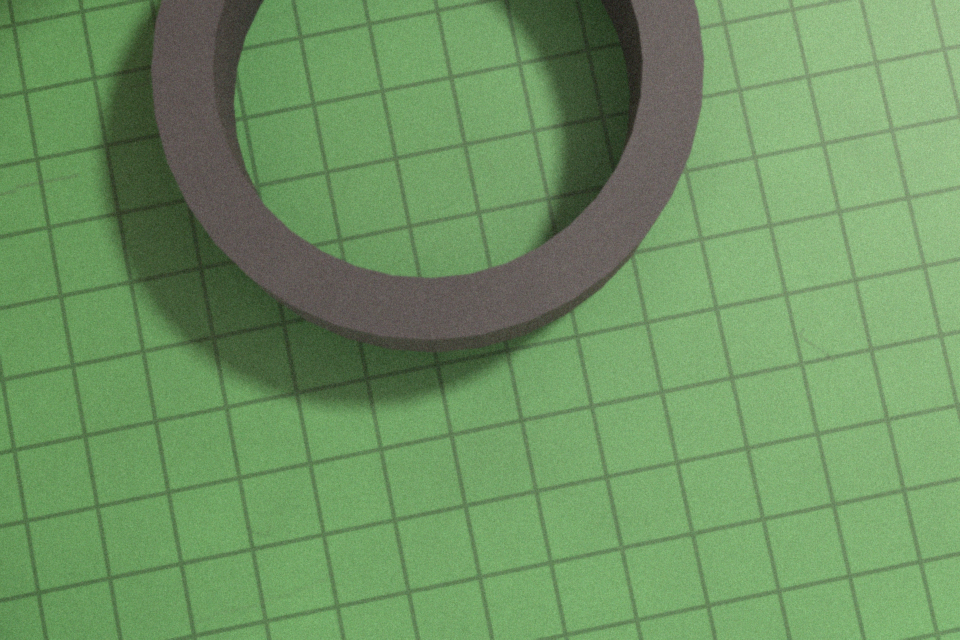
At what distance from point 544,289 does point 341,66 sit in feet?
0.21

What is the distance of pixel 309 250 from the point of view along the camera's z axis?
27.1cm

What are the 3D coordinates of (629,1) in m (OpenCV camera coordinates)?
(0.027, -0.057, 0.277)

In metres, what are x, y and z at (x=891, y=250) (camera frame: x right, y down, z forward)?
(0.078, -0.013, 0.295)

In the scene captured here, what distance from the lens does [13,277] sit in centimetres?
29.4

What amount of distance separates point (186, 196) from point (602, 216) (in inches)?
2.87

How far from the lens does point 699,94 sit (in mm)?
274

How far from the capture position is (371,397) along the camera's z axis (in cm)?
29.2

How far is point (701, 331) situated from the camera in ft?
0.96

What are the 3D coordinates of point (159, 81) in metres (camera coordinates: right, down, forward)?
(-0.057, -0.042, 0.274)

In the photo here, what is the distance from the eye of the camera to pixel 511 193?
29.6 centimetres

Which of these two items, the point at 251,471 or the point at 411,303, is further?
the point at 251,471

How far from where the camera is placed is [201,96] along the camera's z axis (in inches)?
10.77

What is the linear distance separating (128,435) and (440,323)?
66mm

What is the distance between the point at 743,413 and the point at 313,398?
81 millimetres

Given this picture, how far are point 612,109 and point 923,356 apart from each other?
2.96 inches

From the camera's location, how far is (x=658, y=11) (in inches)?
10.84

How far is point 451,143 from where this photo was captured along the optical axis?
0.30 meters

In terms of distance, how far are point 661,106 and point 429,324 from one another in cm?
5.6
